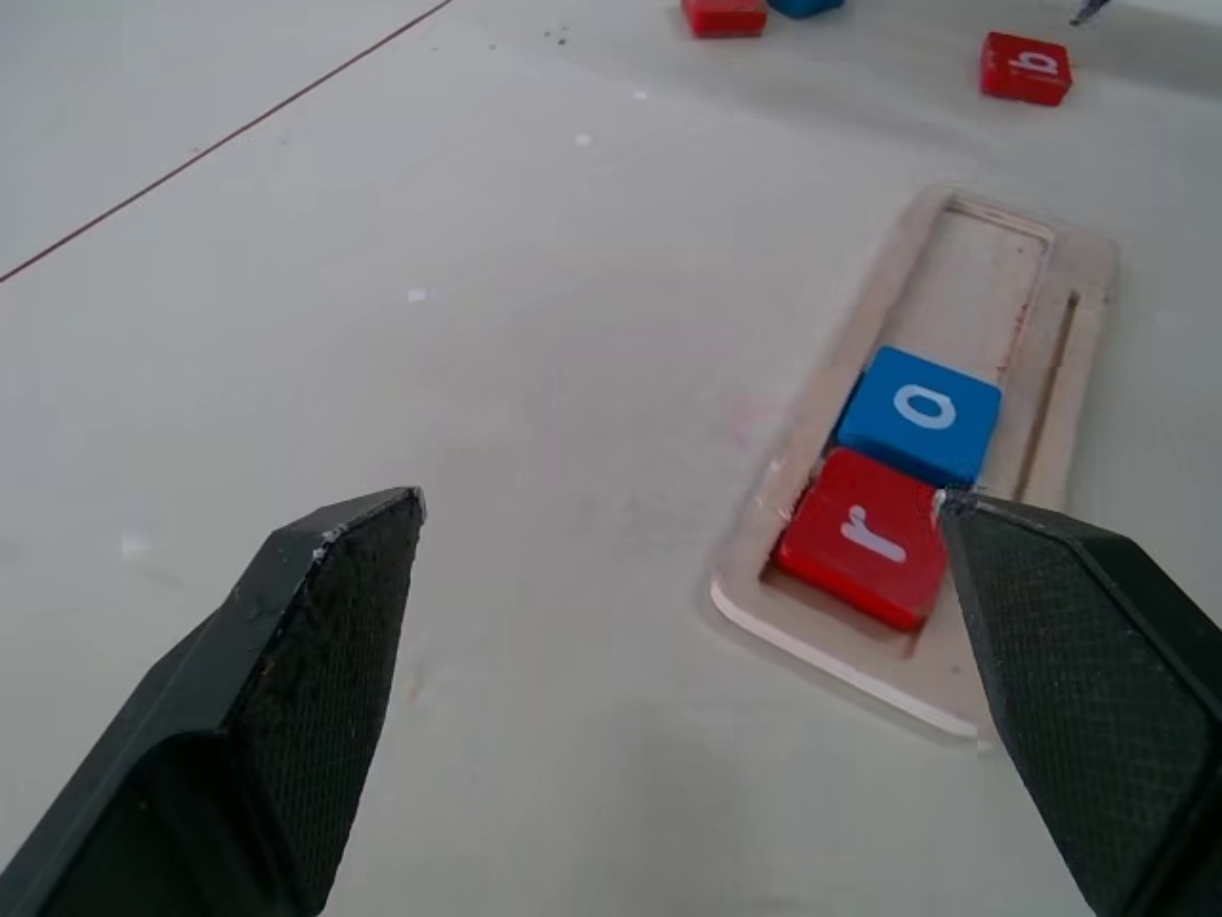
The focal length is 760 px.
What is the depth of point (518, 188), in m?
0.244
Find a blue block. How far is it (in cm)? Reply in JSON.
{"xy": [923, 419], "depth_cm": 17.5}
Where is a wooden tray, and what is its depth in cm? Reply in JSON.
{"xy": [995, 291], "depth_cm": 21.8}
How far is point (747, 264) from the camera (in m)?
0.224
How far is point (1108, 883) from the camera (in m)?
0.068
